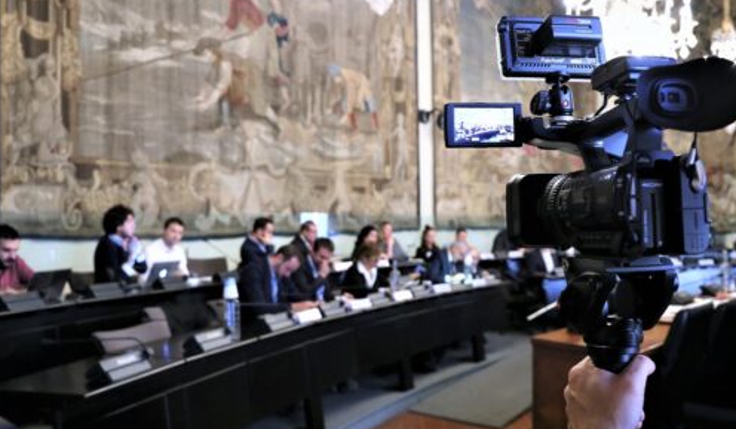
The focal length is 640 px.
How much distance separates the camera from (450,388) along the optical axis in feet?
17.3

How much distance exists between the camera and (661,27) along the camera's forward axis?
6.12 metres

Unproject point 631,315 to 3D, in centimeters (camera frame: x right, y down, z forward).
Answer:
(45, 17, 109)

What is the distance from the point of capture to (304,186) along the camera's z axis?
8261 mm

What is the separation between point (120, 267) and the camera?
17.8ft

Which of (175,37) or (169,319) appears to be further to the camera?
(175,37)

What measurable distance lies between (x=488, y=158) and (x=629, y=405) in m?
11.0

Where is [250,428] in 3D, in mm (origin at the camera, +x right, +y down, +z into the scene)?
(-752, 1365, 4162)

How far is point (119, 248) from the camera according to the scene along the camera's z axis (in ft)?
18.0

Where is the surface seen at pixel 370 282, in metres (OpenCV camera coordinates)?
(0.02, 0.61, 5.77)

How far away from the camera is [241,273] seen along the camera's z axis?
4773 mm

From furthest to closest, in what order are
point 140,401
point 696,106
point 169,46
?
1. point 169,46
2. point 140,401
3. point 696,106

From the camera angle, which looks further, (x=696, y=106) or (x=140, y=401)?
(x=140, y=401)

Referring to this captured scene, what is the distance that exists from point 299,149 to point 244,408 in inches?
206

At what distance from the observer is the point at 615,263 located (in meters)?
1.04

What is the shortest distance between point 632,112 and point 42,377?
8.30 ft

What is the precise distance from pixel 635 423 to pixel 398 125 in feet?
29.6

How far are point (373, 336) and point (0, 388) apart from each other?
2632 millimetres

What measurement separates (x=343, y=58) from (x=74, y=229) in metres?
4.39

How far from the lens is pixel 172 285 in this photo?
17.4ft

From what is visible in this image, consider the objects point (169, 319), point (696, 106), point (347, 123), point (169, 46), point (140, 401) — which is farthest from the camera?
point (347, 123)

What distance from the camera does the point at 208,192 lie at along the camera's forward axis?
7.15 metres

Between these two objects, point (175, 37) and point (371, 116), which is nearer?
point (175, 37)
